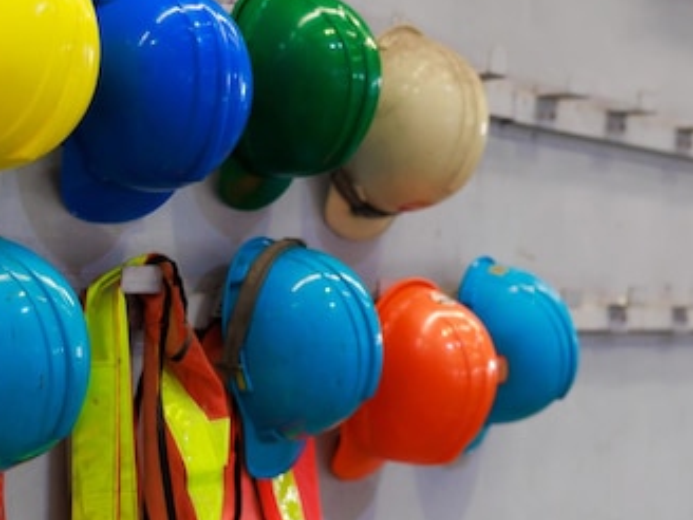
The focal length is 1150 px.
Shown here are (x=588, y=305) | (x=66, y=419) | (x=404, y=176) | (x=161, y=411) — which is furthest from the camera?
(x=588, y=305)

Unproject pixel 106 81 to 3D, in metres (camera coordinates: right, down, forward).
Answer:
(-0.22, -0.16, 1.04)

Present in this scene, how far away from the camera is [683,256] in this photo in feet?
6.68

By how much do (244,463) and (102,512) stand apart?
0.61ft

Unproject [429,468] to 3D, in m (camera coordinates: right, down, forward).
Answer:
(0.11, 0.28, 1.56)

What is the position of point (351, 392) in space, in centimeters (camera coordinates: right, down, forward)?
(1, 14, 118)

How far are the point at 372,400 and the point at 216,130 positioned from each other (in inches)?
18.2

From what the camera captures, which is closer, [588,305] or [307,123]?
[307,123]

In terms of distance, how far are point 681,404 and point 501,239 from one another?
564mm

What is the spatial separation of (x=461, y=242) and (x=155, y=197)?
58 cm

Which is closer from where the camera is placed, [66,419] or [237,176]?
[66,419]

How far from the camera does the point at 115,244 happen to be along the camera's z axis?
3.92 ft

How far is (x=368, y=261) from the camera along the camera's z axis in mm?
1481

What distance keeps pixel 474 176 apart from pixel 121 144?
697 millimetres

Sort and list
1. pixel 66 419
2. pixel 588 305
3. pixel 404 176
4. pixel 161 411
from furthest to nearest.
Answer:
pixel 588 305 → pixel 404 176 → pixel 161 411 → pixel 66 419

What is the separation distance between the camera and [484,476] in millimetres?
1643

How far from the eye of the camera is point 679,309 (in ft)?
6.39

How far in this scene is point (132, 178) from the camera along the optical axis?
107 centimetres

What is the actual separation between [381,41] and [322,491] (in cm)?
55

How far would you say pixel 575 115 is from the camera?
68.6 inches

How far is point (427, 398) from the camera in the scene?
1.34m

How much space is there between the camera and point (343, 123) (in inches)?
46.4

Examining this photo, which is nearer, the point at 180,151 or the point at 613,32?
the point at 180,151
